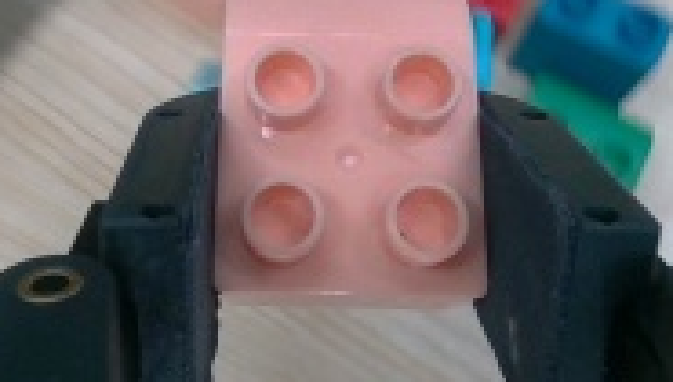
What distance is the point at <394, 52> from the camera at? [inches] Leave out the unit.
4.2
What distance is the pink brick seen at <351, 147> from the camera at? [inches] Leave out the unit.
4.2
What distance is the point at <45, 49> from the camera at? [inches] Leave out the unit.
8.5
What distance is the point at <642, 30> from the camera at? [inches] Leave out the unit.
8.0
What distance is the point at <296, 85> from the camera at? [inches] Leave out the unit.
4.3
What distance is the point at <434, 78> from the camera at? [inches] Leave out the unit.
4.3
